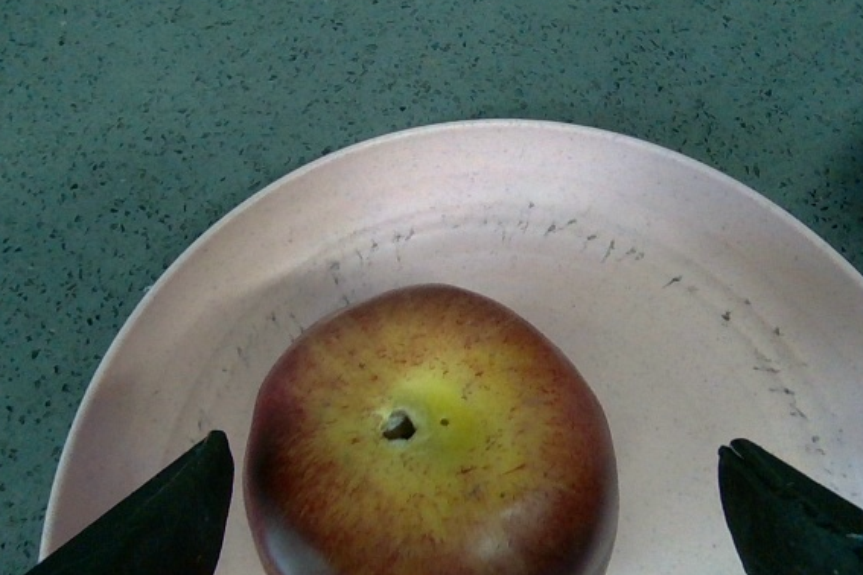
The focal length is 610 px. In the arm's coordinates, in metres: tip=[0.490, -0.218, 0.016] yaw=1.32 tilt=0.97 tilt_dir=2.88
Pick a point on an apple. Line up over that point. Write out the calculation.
Apple: at (433, 464)
Spot straight below the gripper: (469, 457)
Offset right in the image ≈ -0.006 m
Offset up in the image ≈ -0.002 m
Image right, in the arm's axes = (cos(yaw), sin(yaw)) = (cos(1.32), sin(1.32)) = (0.248, 0.969)
Image up, in the arm's axes = (-sin(yaw), cos(yaw)) = (-0.969, 0.248)
Move = offset right × image right + offset up × image up = -0.006 × (0.248, 0.969) + (-0.002) × (-0.969, 0.248) = (0.000, -0.006) m
Goal = tip + move = (0.490, -0.218) + (0.000, -0.006) = (0.490, -0.224) m
Length of the move = √(0.000² + (-0.006)²) = 0.006 m
Lined up to begin with (within 0.02 m)? 0.006 < 0.02, so yes
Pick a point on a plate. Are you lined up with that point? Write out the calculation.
Plate: at (713, 321)
Spot straight below the gripper: (469, 457)
Offset right in the image ≈ 0.081 m
Offset up in the image ≈ 0.056 m
Image right, in the arm's axes = (cos(yaw), sin(yaw)) = (cos(1.32), sin(1.32)) = (0.248, 0.969)
Image up, in the arm's axes = (-sin(yaw), cos(yaw)) = (-0.969, 0.248)
Move = offset right × image right + offset up × image up = 0.081 × (0.248, 0.969) + 0.056 × (-0.969, 0.248) = (-0.034, 0.092) m
Goal = tip + move = (0.490, -0.218) + (-0.034, 0.092) = (0.456, -0.126) m
Length of the move = √((-0.034)² + 0.092²) = 0.098 m
Lined up (within 0.02 m)? 0.098 ≥ 0.02, so no
